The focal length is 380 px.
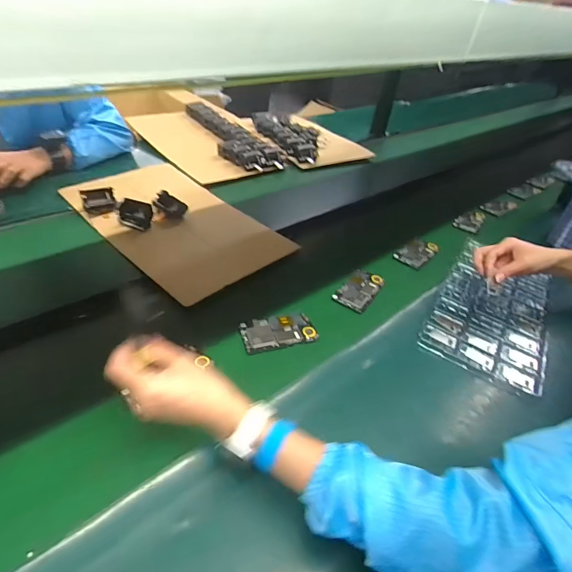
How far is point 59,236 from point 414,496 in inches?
32.96

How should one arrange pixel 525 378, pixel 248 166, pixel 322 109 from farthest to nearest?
1. pixel 322 109
2. pixel 248 166
3. pixel 525 378

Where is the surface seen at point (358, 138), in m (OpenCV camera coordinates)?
(0.288, -0.588, 1.507)

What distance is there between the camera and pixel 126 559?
382 mm

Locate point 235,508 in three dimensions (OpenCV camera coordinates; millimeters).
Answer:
(-56, 245, 417)

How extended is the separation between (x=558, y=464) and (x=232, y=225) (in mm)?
678

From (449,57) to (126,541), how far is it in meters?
0.575

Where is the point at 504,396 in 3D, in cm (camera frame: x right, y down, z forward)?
(33.8, 17.1, 58.6)

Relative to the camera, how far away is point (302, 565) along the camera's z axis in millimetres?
396

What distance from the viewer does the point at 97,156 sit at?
1.035 m

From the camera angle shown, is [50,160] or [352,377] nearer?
[352,377]

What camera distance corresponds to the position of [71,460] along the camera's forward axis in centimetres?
55.1

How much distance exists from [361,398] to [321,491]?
0.270 m

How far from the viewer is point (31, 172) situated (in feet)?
2.883

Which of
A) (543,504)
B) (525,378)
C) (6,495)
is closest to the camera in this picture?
(543,504)

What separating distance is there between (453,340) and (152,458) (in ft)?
1.731

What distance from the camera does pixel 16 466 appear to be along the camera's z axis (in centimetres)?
51.9

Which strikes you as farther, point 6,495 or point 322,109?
point 322,109

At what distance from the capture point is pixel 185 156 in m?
1.135

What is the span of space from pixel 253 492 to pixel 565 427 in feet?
1.088

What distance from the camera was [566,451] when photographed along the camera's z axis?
34.5 cm

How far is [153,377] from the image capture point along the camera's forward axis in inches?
15.79

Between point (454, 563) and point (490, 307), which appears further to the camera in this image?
point (490, 307)
